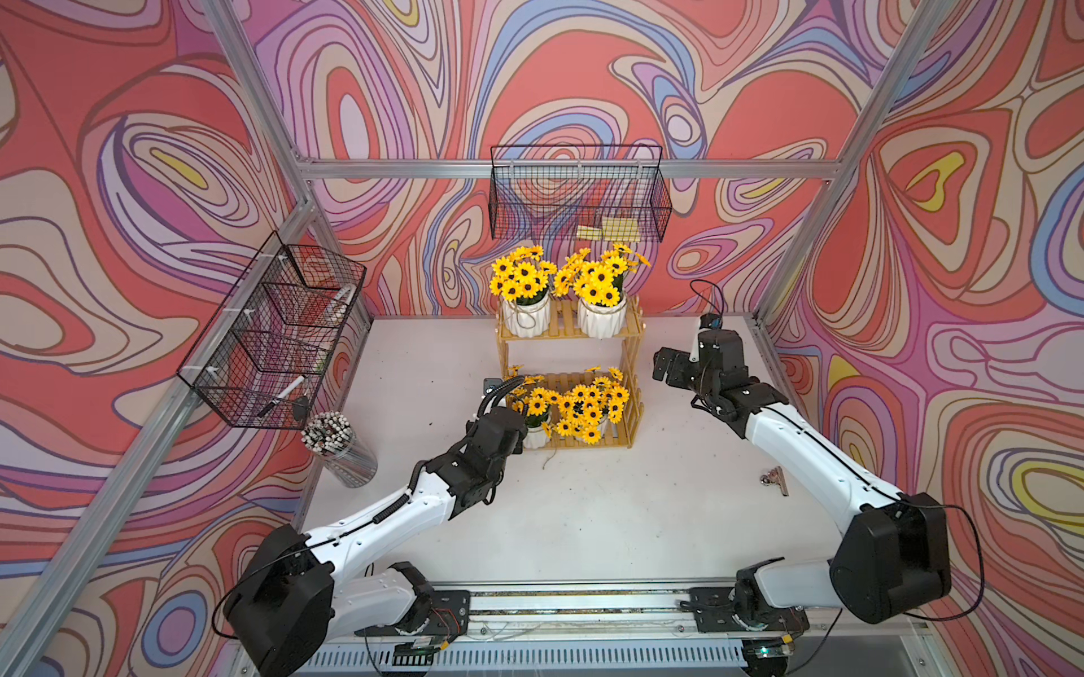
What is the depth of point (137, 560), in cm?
55.9
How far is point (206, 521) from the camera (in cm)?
68.1
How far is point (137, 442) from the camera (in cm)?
55.4
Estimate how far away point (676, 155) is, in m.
0.929
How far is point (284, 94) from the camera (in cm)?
80.9
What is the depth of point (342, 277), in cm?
89.3
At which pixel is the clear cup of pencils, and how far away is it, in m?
(329, 435), 0.771 m
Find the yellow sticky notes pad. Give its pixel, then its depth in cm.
(627, 229), 84.7 cm
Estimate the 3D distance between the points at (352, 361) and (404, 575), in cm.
69.8
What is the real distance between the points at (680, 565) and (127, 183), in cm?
107.6
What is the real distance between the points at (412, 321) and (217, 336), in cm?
60.8
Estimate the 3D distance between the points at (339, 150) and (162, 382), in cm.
57.6
